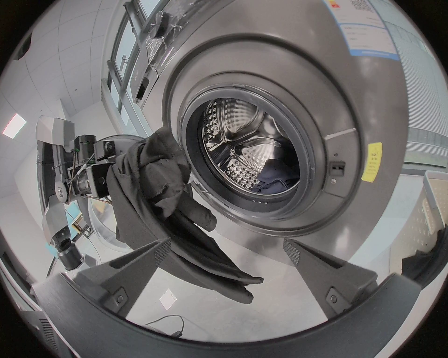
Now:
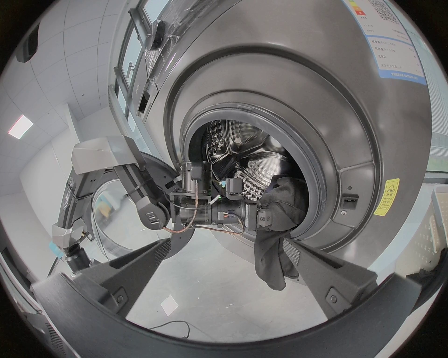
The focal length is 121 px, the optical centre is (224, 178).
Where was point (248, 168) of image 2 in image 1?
[242, 155]
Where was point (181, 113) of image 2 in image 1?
[180, 96]
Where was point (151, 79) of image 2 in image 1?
[152, 65]
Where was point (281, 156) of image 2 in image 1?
[274, 143]
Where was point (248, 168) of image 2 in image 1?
[242, 156]
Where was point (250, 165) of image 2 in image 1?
[244, 153]
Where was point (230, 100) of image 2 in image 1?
[227, 80]
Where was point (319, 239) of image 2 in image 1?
[312, 215]
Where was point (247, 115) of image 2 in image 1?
[241, 93]
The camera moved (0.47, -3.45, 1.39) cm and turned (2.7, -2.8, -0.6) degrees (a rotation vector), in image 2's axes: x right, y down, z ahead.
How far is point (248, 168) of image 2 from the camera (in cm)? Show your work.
Same point in image 1: (242, 155)
Lens distortion: small
With the camera's turn undone = (242, 155) rotated by (-2.7, 2.8, 0.6) degrees = (248, 161)
Disparity in y = 161 - 168 = -7 px, too small to triangulate
Depth by eye ~ 58.9 cm
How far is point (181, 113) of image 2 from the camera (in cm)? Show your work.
Same point in image 1: (180, 96)
Lens distortion: too large to triangulate
Depth by eye ~ 21.7 cm
